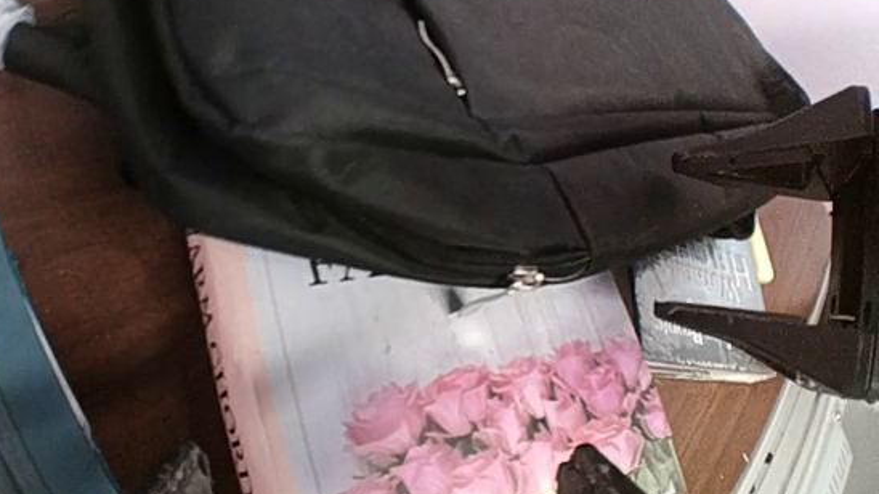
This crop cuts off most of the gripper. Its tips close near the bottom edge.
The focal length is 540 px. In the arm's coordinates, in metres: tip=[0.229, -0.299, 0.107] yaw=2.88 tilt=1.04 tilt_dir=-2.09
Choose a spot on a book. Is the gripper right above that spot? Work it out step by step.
Book: at (403, 414)
Spot straight below the gripper: (309, 482)
Offset right in the image: about 0.027 m
Offset up in the image: about 0.022 m
Image right, in the arm's axes = (cos(yaw), sin(yaw)) = (cos(2.88), sin(2.88)) = (-0.966, 0.259)
Image up, in the arm's axes = (-sin(yaw), cos(yaw)) = (-0.259, -0.966)
Move = offset right * image right + offset up * image up = 0.027 * (-0.966, 0.259) + 0.022 * (-0.259, -0.966) = (-0.032, -0.014) m
Goal = tip + move = (0.229, -0.299) + (-0.032, -0.014) = (0.197, -0.313) m
Distance to move = sqrt((-0.032)^2 + (-0.014)^2) = 0.035 m
Lined up (within 0.02 m)? 0.035 >= 0.02, so no
